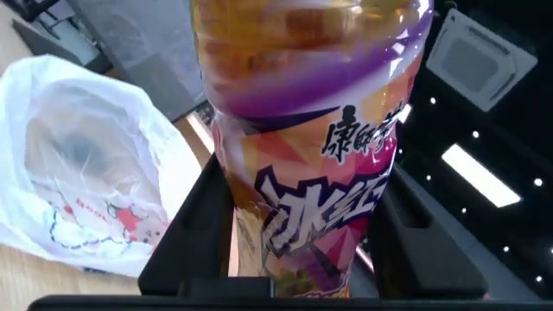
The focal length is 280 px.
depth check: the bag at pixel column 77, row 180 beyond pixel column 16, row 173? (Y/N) Y
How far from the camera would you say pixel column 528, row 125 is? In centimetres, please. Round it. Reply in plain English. The camera is 261 cm from pixel column 528, row 125.
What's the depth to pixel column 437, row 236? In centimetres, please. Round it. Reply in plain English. Approximately 8 cm.
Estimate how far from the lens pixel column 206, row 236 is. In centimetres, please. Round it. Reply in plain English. That's 8 cm.
